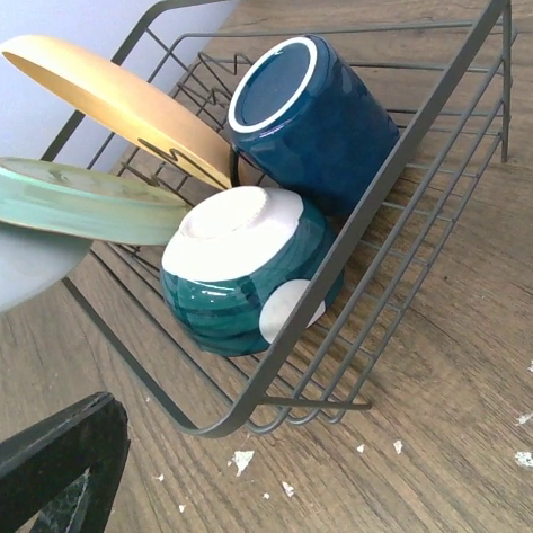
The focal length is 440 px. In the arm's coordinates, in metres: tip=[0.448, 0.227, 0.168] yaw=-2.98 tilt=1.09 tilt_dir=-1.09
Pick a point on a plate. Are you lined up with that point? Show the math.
Plate: pixel (107, 92)
Where the gripper would land if it went straight down: (496, 486)
Error right in the picture ≈ -0.148 m
Error up in the picture ≈ 0.201 m
Picture right, in the arm's axes = (cos(yaw), sin(yaw)) = (cos(-2.98), sin(-2.98)) = (-0.987, -0.161)
Picture up, in the arm's axes = (-sin(yaw), cos(yaw)) = (0.161, -0.987)
Move = error right × picture right + error up × picture up = -0.148 × (-0.987, -0.161) + 0.201 × (0.161, -0.987) = (0.178, -0.175) m
Goal = tip + move = (0.448, 0.227) + (0.178, -0.175) = (0.626, 0.052) m
Distance to move = √(0.178² + (-0.175)²) = 0.250 m
Lined up (within 0.02 m)? 0.250 ≥ 0.02, so no
